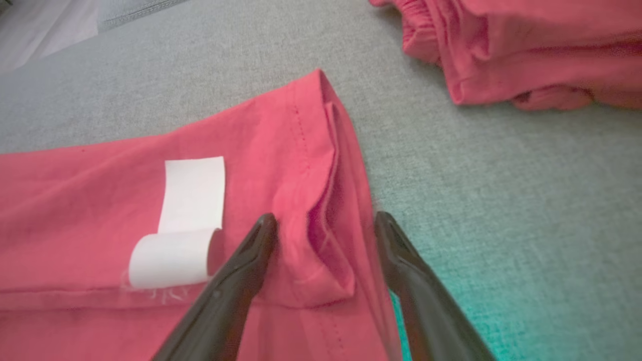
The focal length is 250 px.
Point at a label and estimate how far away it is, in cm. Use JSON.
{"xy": [193, 195], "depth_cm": 11.2}
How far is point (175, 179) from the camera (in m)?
0.116
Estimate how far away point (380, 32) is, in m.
0.149
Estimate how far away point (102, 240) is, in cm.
10.8
